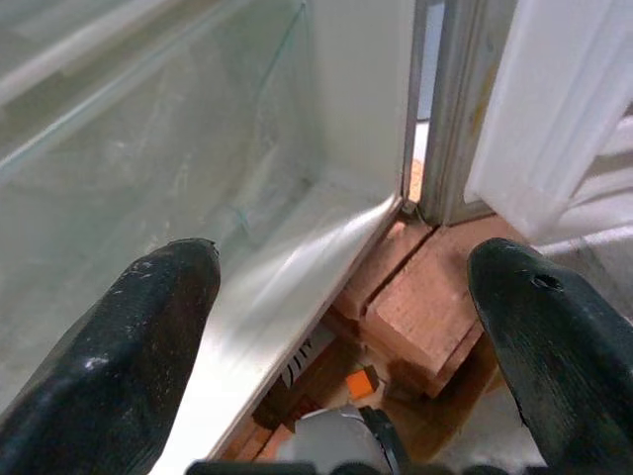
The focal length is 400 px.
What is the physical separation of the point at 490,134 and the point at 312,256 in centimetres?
19.8

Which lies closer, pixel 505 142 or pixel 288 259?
pixel 505 142

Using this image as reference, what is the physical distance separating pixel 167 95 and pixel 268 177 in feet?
0.50

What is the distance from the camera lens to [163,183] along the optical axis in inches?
11.22

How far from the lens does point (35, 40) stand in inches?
7.35

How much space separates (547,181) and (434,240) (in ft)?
0.63

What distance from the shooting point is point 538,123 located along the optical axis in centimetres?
27.2

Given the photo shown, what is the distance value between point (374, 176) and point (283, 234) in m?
0.11

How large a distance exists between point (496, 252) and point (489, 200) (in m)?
0.30

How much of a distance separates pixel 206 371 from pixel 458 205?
0.29 meters

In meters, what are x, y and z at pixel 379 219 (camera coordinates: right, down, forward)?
(0.060, -0.016, 0.432)

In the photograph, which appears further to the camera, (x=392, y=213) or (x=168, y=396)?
(x=392, y=213)

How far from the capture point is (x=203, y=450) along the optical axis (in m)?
0.32

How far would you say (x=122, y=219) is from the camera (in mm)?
268

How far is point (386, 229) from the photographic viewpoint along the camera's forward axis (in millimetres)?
469

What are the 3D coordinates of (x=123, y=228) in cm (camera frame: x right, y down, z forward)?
(-13.7, -0.4, 27.2)

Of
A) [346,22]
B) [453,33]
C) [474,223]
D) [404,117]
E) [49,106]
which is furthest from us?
[474,223]

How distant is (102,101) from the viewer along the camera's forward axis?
0.21 metres

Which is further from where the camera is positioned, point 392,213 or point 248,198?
point 392,213

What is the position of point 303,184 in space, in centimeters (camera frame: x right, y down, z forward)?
(-2.3, -5.6, 44.9)

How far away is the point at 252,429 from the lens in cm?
43.9

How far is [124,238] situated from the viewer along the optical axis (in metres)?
0.28

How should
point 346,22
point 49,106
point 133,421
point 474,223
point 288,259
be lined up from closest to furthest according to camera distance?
point 133,421 → point 49,106 → point 346,22 → point 288,259 → point 474,223
